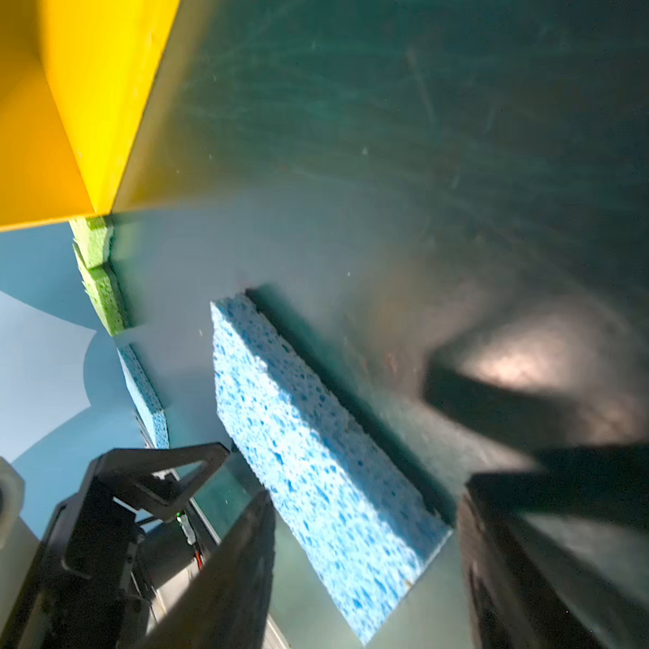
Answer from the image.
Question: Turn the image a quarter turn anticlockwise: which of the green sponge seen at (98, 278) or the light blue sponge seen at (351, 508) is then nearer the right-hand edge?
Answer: the light blue sponge

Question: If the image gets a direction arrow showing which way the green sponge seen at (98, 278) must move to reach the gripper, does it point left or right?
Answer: right

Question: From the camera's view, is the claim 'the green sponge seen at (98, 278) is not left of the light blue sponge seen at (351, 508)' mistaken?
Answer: yes

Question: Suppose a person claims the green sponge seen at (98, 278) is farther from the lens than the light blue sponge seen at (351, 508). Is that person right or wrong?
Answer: right

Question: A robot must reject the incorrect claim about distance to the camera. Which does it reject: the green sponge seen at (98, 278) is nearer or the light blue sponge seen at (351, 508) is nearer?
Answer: the green sponge is nearer

